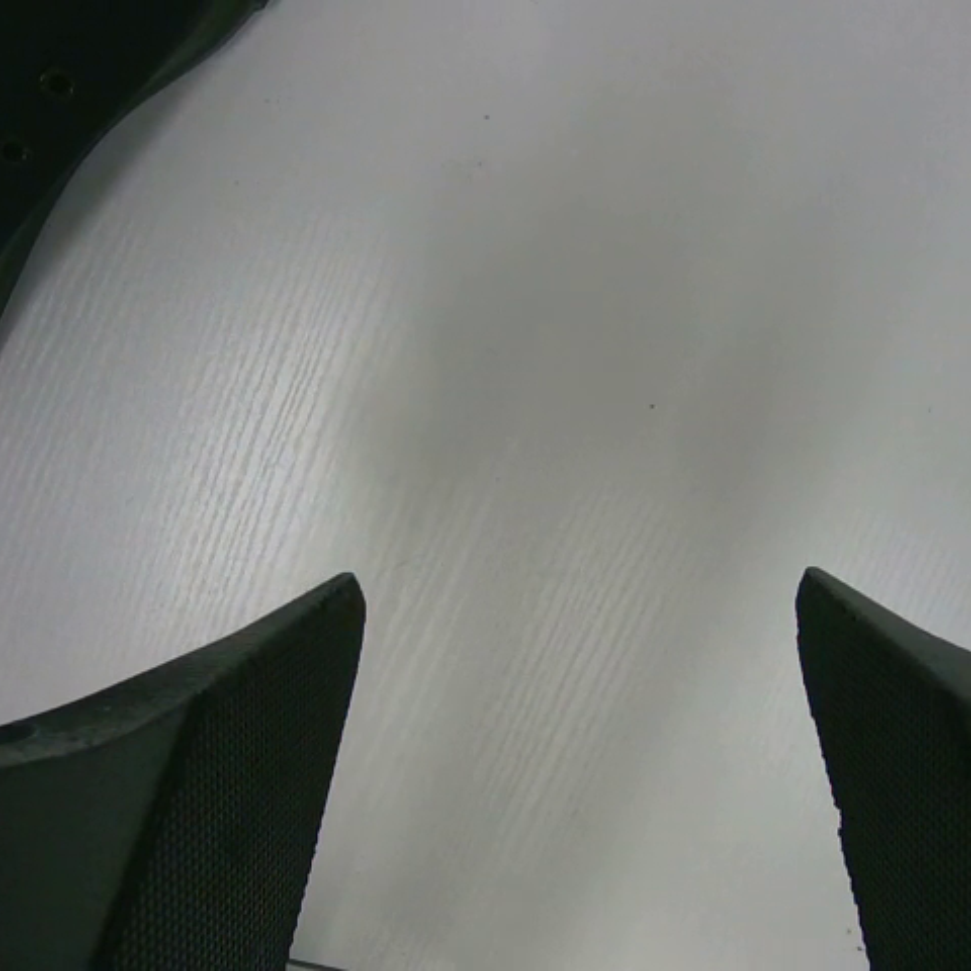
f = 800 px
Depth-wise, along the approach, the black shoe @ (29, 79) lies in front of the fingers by 0.11 meters.
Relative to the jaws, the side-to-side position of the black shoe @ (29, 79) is 0.13 meters to the left.
